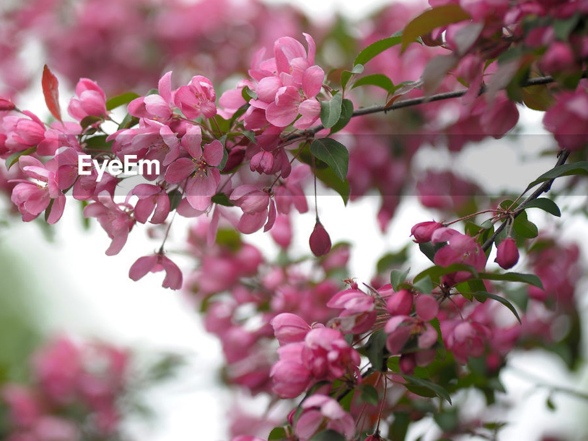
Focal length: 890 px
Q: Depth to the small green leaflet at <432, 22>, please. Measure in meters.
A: The small green leaflet at <432, 22> sits about 0.38 meters away.
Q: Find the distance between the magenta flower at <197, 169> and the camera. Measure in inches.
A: The magenta flower at <197, 169> sits about 16 inches away.
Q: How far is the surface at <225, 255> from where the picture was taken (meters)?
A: Its depth is about 0.61 meters.
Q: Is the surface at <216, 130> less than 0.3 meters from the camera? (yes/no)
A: No.
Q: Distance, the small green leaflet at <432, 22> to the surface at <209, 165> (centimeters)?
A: They're about 12 centimeters apart.
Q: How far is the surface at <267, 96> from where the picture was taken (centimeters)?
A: The depth is 40 centimeters.
